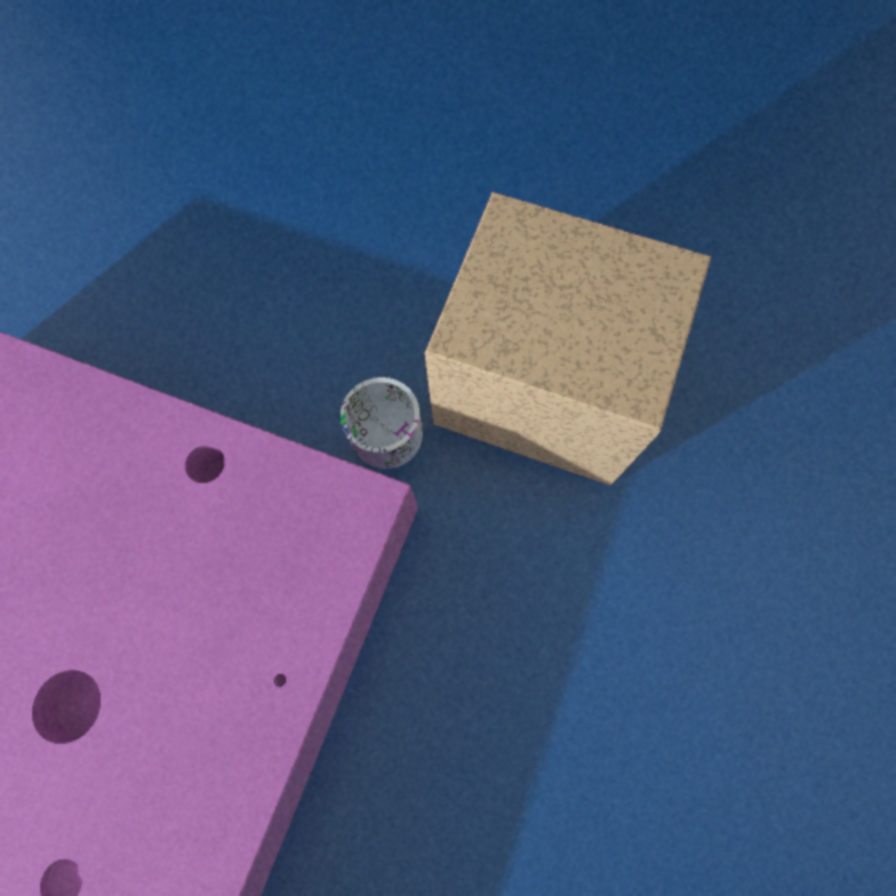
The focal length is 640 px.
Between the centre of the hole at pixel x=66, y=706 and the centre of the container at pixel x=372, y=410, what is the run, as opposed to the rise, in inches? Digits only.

5.9

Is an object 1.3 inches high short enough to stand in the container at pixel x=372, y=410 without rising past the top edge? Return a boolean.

False

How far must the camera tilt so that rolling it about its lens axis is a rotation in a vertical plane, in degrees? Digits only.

73

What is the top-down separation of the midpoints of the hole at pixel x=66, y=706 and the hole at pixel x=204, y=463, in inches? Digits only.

3.7

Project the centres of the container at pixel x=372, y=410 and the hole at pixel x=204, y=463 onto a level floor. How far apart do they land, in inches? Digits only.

2.7

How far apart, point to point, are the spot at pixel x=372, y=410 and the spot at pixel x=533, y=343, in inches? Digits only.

3.7

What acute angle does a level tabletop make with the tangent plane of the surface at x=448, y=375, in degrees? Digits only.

90

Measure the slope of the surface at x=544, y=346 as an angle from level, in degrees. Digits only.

0

